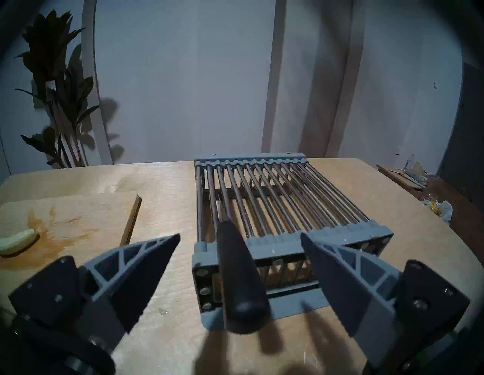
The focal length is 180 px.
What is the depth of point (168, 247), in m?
0.097
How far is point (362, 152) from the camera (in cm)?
177.3
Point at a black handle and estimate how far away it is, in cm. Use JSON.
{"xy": [244, 297], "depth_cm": 7.6}
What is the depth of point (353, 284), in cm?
6.6
